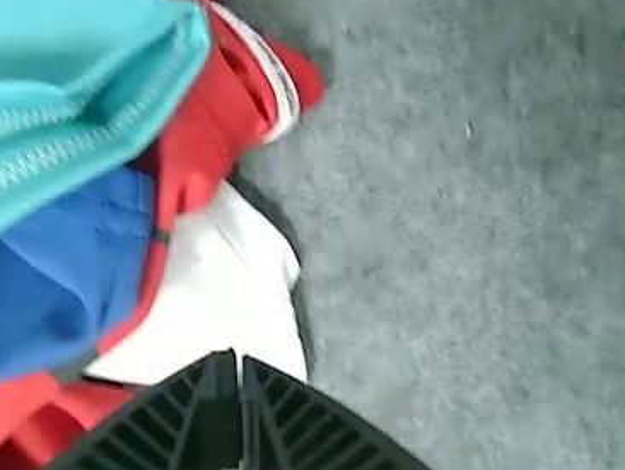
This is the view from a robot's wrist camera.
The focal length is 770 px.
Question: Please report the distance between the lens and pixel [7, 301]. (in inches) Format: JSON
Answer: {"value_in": 7.9}

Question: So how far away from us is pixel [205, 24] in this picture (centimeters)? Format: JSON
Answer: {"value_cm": 18.5}

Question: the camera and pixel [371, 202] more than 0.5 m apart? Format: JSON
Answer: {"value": false}

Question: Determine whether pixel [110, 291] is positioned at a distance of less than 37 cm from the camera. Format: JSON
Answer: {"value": true}

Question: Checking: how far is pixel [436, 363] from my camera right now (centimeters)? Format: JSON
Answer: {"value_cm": 26.3}

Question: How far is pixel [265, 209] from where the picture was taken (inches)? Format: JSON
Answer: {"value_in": 10.5}

